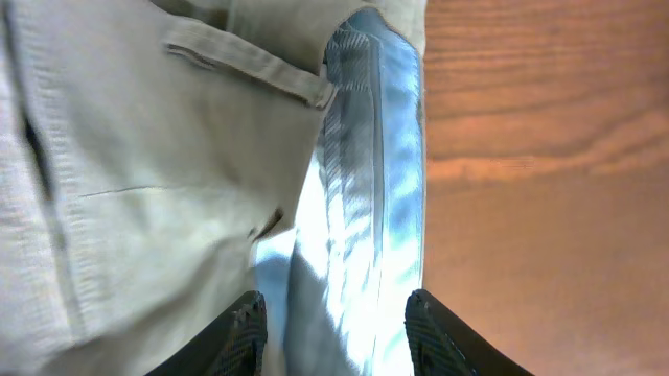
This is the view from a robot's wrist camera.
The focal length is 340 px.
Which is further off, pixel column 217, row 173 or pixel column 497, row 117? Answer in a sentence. When pixel column 217, row 173 and pixel column 497, row 117 are compared by camera distance, the farther is pixel column 497, row 117.
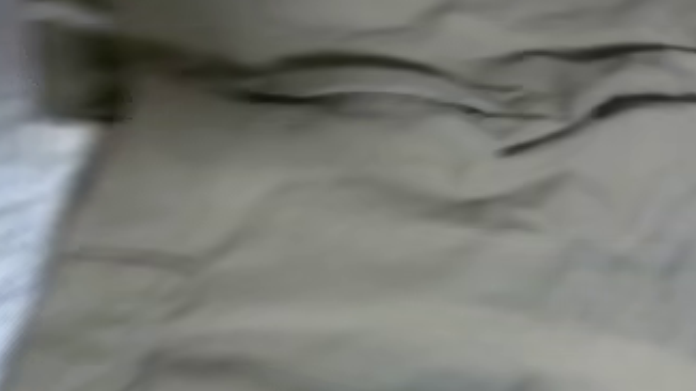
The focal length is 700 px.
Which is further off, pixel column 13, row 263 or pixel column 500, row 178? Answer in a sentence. When pixel column 13, row 263 and pixel column 500, row 178 are compared by camera distance, the farther is pixel column 500, row 178.
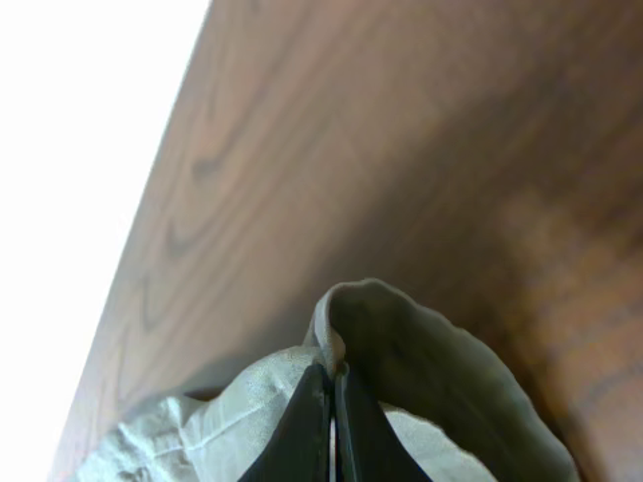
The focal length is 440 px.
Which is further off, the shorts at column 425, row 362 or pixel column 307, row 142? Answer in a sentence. When the shorts at column 425, row 362 and pixel column 307, row 142 are compared by camera distance, the farther is pixel column 307, row 142.
